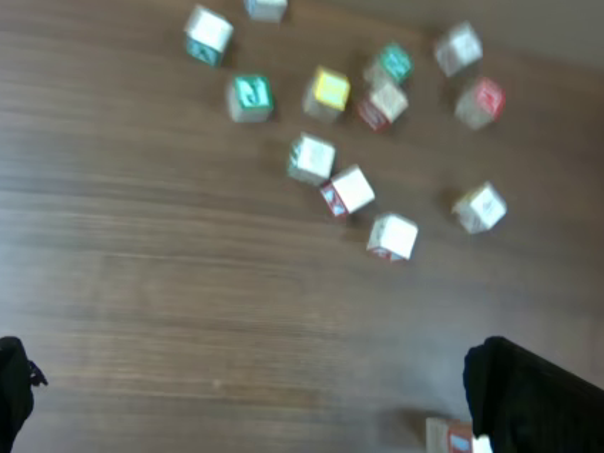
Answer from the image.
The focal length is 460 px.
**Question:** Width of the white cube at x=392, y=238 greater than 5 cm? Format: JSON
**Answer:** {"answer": false}

